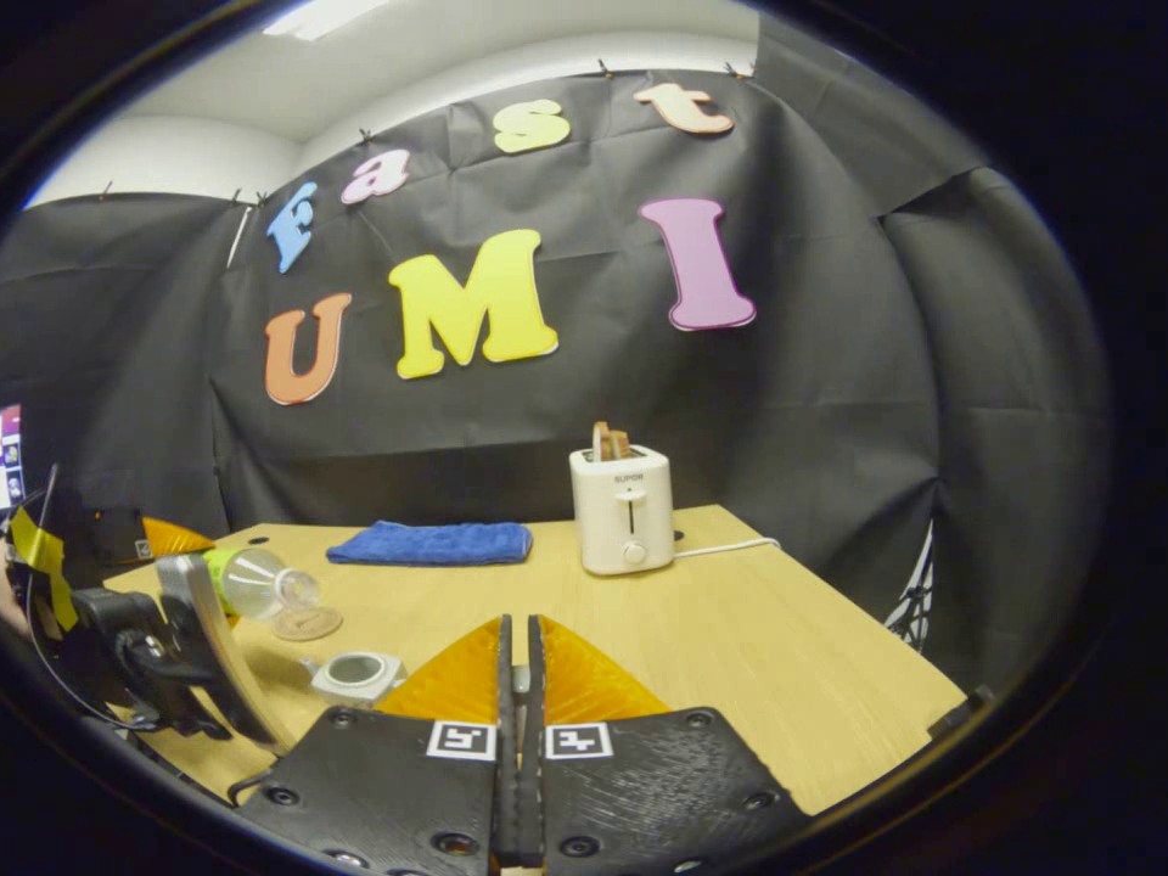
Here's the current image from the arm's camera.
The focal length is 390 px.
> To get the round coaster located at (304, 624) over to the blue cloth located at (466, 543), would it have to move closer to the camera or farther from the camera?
Farther.
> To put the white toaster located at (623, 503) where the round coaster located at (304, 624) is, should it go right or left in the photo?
Left.
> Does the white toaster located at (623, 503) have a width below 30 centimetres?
Yes.
